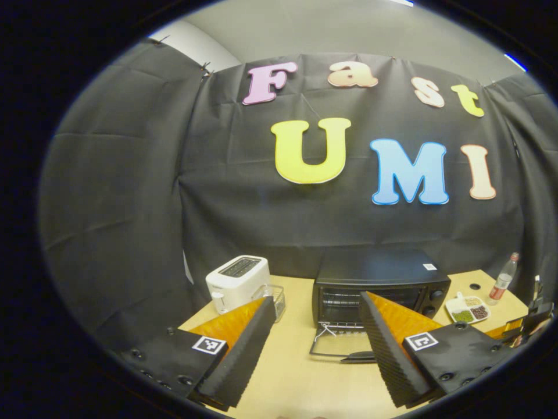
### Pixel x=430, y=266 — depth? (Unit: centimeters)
around 35.4 centimeters

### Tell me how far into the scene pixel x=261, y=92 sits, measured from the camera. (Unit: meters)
around 0.778 meters

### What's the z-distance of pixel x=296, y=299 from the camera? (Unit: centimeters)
around 59.9 centimeters

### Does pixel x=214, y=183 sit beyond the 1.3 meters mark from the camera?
no

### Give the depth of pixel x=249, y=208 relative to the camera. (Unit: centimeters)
around 79.9 centimeters

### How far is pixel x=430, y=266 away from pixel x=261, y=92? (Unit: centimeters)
around 108.8 centimeters

